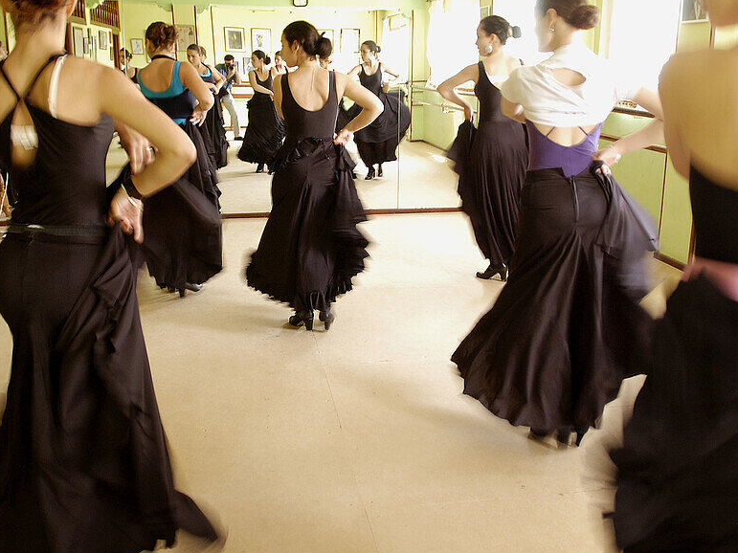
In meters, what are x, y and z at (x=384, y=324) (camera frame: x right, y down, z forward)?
(0.09, 0.28, 4.21)

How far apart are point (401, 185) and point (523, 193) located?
4629 millimetres

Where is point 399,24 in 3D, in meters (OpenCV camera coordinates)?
(0.28, -2.35, 6.59)

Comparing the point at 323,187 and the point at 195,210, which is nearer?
the point at 195,210

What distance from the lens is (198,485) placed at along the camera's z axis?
8.49 feet

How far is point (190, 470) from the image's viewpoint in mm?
2686

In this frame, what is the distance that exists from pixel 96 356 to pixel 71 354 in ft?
0.19

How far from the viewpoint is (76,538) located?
6.11ft

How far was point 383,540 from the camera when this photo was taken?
2304 mm

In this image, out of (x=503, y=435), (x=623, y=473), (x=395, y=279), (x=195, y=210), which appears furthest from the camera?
(x=395, y=279)

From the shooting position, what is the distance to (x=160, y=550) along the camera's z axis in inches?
88.0

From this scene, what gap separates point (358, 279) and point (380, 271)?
0.93ft

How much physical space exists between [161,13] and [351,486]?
4.97m

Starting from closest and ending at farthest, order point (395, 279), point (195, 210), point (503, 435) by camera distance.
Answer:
point (195, 210), point (503, 435), point (395, 279)

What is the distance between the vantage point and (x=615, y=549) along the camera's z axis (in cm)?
129

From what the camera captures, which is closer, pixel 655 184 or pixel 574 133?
pixel 574 133

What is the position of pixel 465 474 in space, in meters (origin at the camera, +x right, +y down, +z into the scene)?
(0.35, 0.73, 2.68)

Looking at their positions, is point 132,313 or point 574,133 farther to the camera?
point 574,133

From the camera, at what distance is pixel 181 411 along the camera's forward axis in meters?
3.13

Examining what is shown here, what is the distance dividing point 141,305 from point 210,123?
2893 millimetres

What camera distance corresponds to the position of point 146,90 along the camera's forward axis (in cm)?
480

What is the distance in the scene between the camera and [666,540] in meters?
1.19

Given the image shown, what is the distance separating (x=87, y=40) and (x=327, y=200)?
331cm
